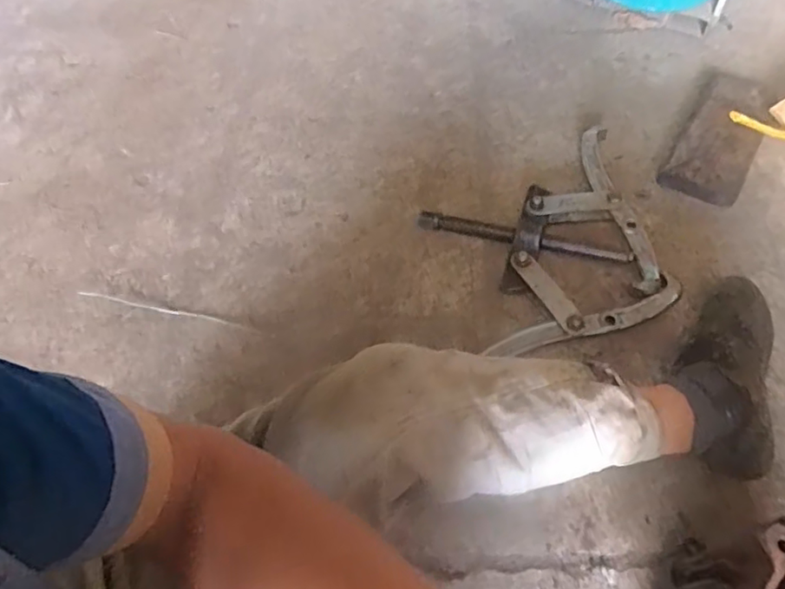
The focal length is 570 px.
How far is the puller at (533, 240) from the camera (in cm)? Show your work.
Opposite edges: (419, 226), (605, 130)
True span ≈ 32.7 cm
Span in pixels = sqrt((605 - 419)^2 + (226 - 130)^2) = 209 px
Depth = focal length * true span / span in pixels = 570 * 32.7 / 209 = 89.2 cm
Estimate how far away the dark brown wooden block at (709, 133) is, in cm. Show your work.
Opposite edges: (743, 77), (691, 197)
True span ≈ 22.9 cm
Span in pixels = sqrt((743 - 691)^2 + (197 - 77)^2) = 131 px
Depth = focal length * true span / span in pixels = 570 * 22.9 / 131 = 99.6 cm
